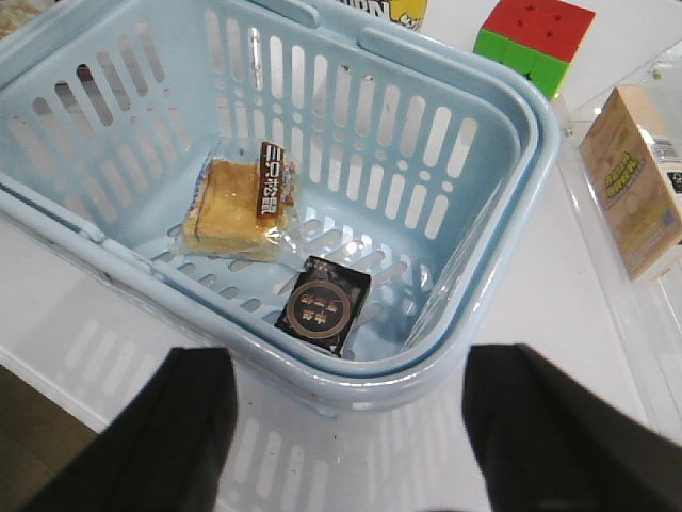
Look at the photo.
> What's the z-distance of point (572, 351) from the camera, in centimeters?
42.6 cm
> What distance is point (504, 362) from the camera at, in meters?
0.106 m
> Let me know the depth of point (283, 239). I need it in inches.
16.5 in
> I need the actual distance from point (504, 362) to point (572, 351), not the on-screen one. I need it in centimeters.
36.2 cm
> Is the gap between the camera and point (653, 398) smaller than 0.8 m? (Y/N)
Y
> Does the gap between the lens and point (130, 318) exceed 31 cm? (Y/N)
Y
